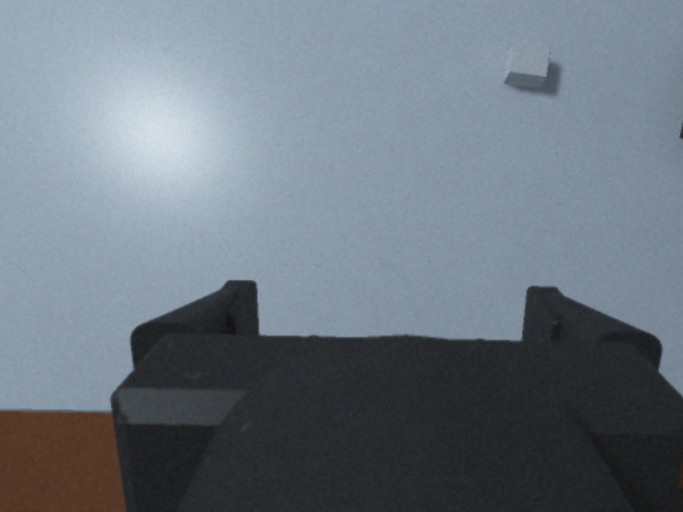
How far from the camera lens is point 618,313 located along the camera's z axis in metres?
0.375

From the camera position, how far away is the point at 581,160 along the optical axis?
15.25 inches

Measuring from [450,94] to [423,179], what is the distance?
67 millimetres

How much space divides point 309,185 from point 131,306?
15.4cm

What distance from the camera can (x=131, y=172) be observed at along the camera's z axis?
0.414 meters

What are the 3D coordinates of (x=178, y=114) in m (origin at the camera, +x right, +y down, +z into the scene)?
(-0.120, -0.105, 0.415)

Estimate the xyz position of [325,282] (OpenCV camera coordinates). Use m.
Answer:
(-0.011, 0.019, 0.394)

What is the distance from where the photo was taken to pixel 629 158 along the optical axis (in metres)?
0.385

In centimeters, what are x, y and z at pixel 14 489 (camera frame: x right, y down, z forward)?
(-68.9, 49.6, 120.7)

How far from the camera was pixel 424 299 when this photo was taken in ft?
1.270

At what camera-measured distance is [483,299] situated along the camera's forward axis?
384 mm

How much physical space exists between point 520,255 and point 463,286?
0.047 metres

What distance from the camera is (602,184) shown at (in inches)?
15.13

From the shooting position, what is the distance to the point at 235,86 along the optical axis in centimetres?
41.4

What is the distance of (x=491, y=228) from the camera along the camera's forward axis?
0.388m
